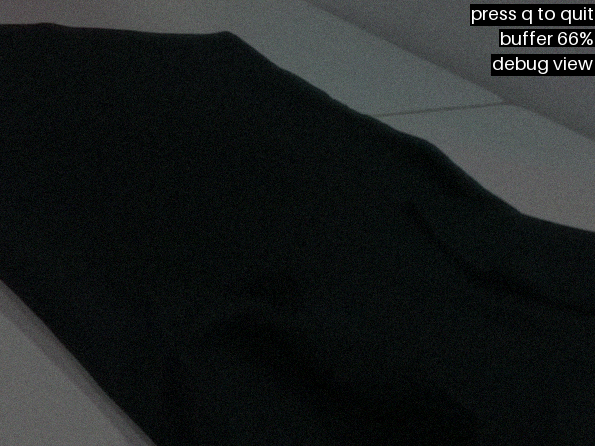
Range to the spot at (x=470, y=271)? 48.4 cm
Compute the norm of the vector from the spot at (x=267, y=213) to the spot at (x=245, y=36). 49.6 cm
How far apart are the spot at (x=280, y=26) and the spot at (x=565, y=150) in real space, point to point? 44.6 cm
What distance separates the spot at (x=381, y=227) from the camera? 50.8 cm
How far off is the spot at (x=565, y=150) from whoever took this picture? 87.2 cm
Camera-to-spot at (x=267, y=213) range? 47.9 cm
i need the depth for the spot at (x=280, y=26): 101.9 cm
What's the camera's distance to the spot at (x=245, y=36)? 90.8 cm
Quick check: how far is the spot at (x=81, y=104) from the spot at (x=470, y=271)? 33.3 cm
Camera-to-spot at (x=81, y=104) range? 54.9 cm
